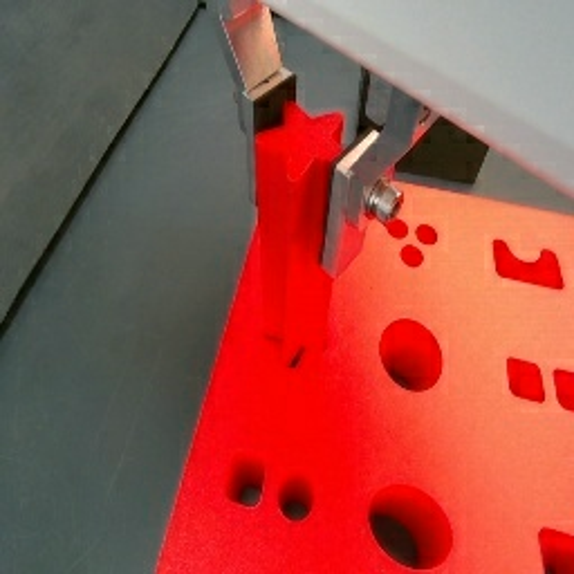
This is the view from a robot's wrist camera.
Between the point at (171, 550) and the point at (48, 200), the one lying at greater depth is the point at (48, 200).
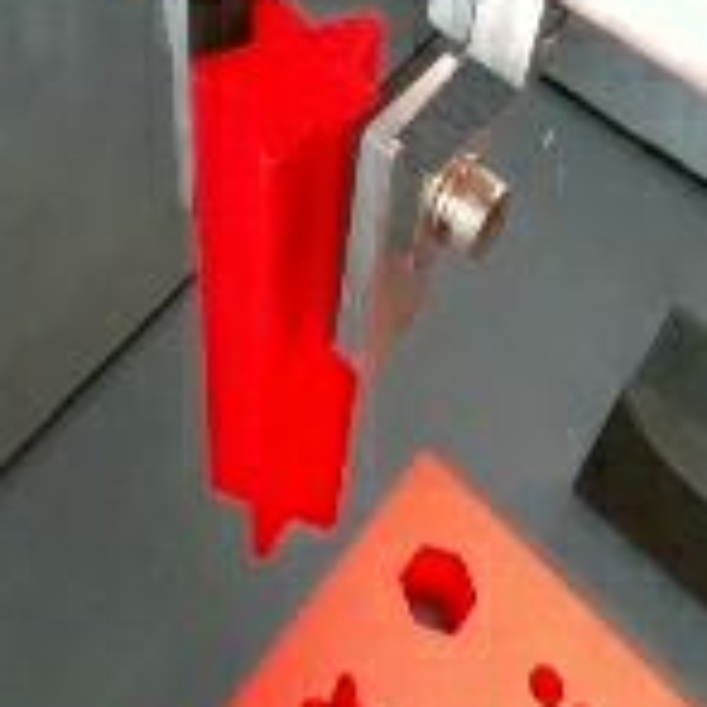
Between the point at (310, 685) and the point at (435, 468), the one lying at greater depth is the point at (435, 468).
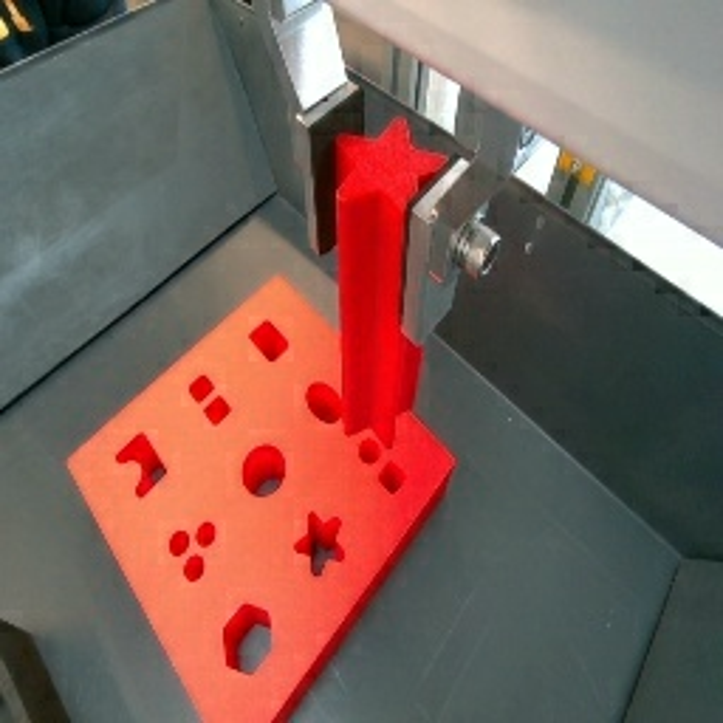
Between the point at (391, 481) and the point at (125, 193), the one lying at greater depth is the point at (125, 193).
